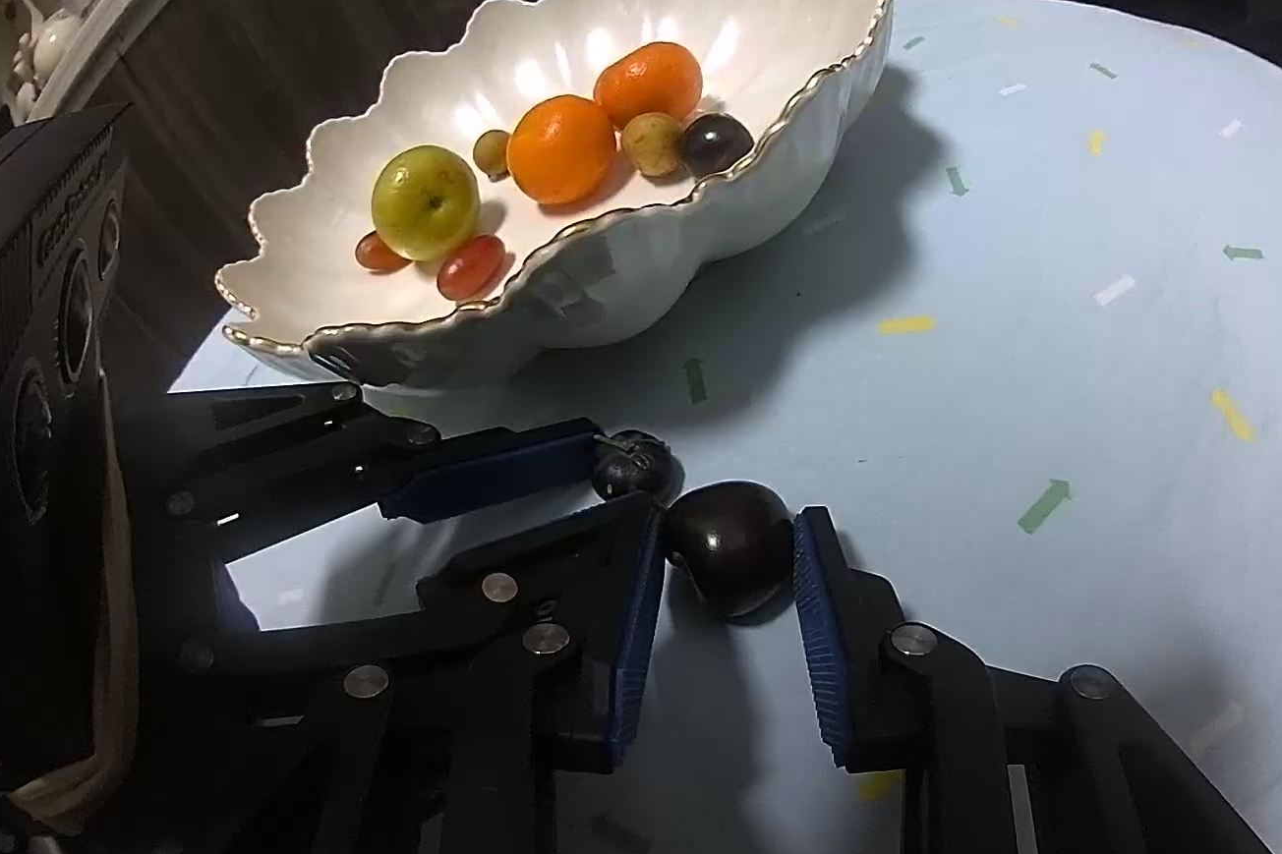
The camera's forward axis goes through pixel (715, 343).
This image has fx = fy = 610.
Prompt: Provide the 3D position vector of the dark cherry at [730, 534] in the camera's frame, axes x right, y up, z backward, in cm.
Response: (0.1, -3.3, -11.5)

